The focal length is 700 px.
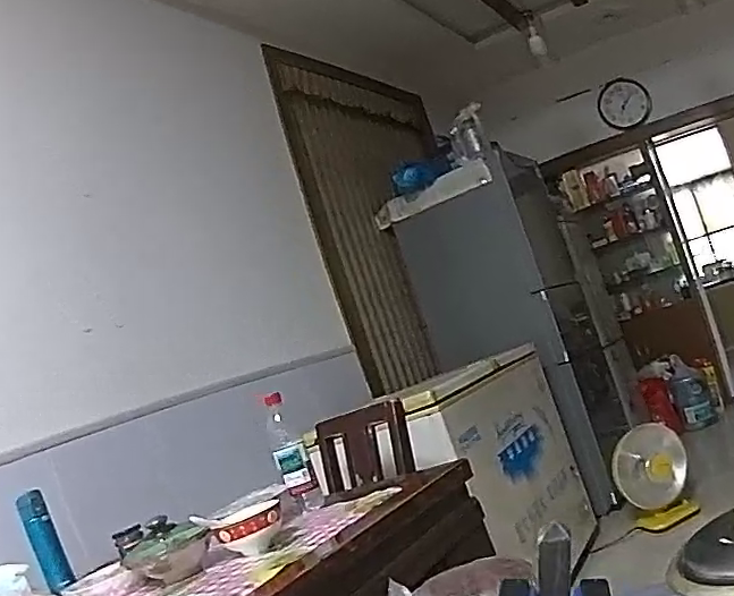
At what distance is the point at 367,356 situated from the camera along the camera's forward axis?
2956 mm

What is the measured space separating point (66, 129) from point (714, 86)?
399.7 centimetres

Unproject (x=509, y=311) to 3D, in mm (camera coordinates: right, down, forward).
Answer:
(654, 58, 3161)

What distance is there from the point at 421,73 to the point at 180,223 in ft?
8.049

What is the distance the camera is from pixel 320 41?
3441mm

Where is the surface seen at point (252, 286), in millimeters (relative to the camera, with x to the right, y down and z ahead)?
(-418, -50, 2520)

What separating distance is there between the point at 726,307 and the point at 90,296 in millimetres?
4460

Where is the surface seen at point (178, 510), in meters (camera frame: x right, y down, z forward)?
(-0.555, 0.571, 1.873)

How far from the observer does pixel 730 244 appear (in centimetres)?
453.1

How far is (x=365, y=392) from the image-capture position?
2.875 metres

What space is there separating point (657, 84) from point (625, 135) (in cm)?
43.5

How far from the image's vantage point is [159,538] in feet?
3.348

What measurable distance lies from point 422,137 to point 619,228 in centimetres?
158.2

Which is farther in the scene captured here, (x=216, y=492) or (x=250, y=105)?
(x=250, y=105)

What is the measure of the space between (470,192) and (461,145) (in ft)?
0.830

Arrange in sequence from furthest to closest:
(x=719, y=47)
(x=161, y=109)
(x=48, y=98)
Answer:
(x=719, y=47) > (x=161, y=109) > (x=48, y=98)

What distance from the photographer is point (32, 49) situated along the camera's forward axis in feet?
6.416

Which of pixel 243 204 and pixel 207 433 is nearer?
pixel 207 433

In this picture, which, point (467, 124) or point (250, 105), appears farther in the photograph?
point (467, 124)

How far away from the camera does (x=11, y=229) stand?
174.0cm

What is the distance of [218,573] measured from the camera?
0.960 meters

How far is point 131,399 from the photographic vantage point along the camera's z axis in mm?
1894

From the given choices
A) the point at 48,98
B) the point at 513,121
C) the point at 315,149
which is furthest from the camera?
the point at 513,121
